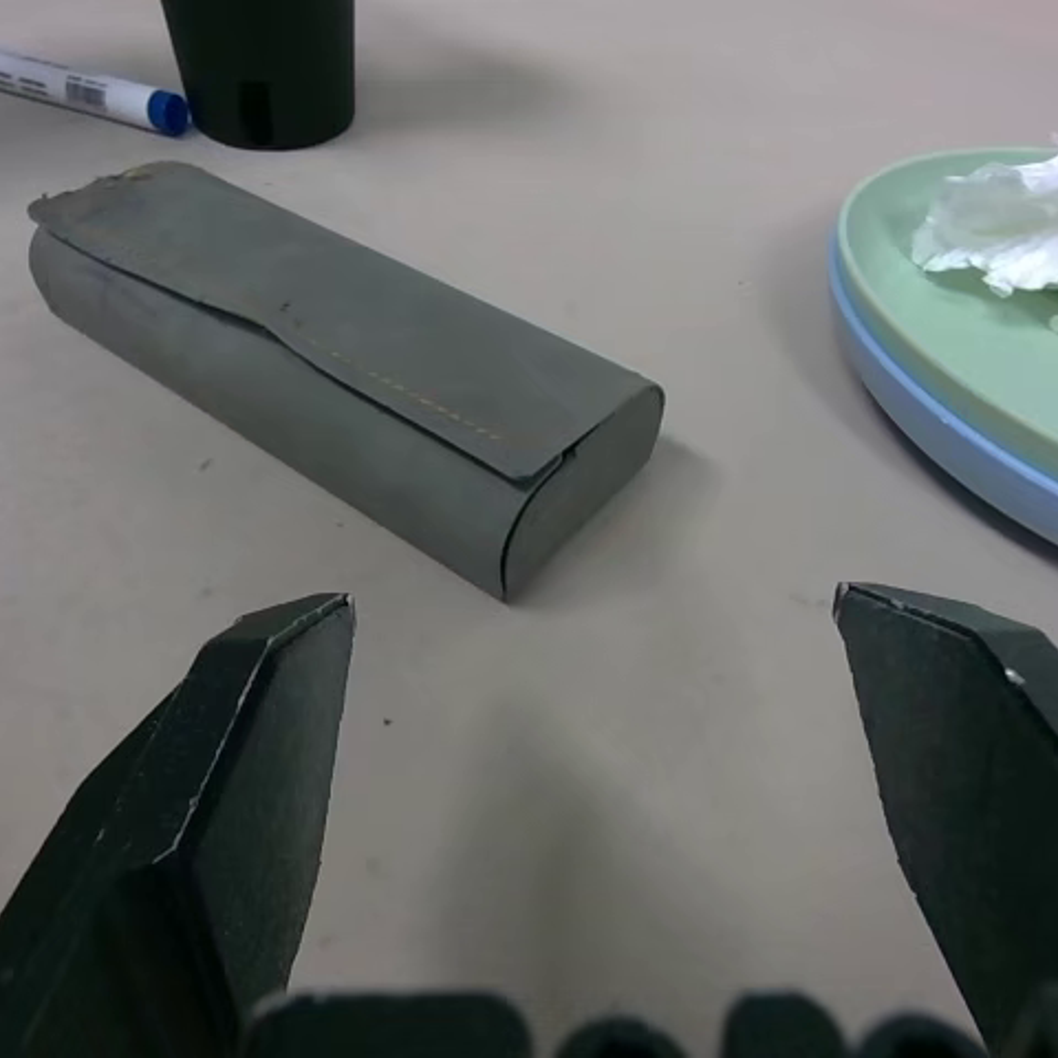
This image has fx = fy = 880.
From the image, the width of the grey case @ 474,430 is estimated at 5 cm.
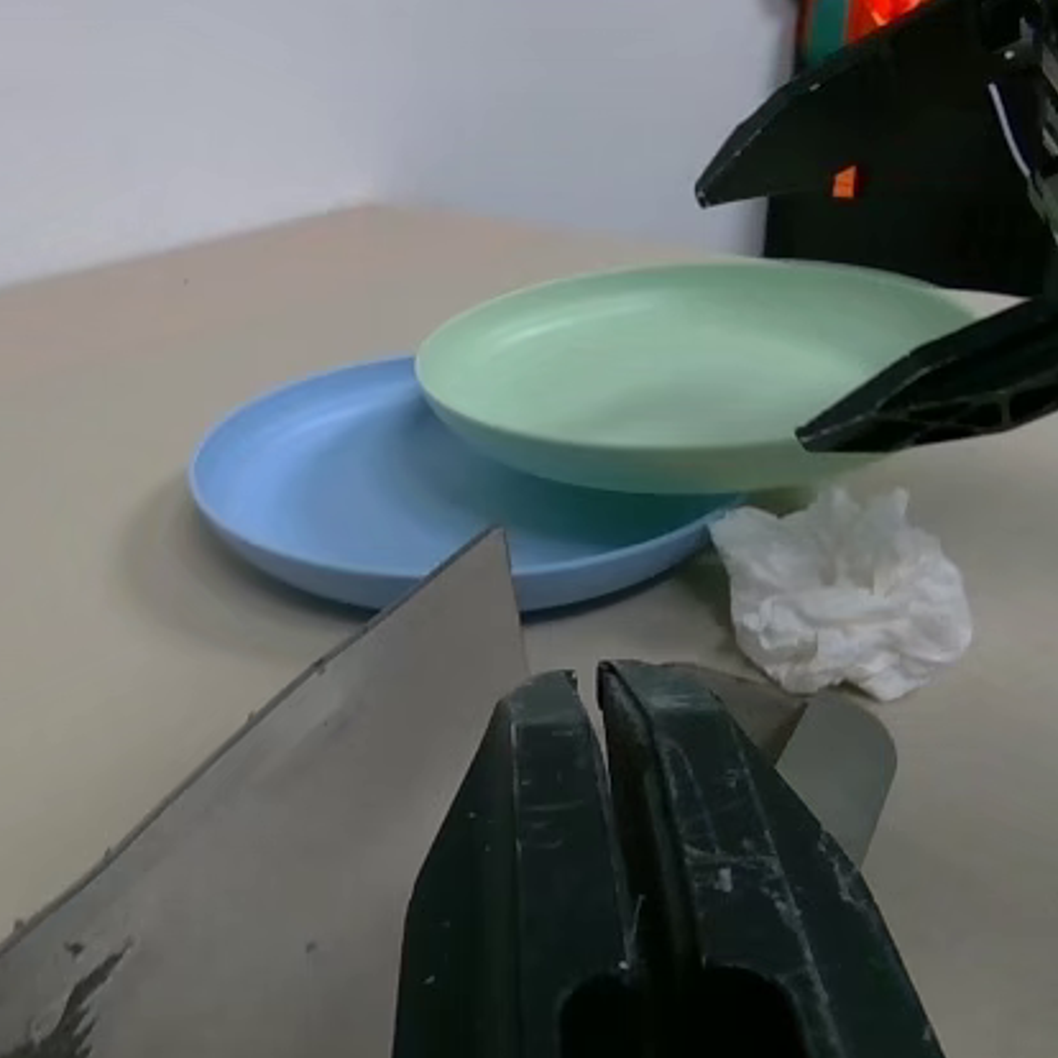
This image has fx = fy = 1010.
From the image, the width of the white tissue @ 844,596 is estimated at 5 cm.
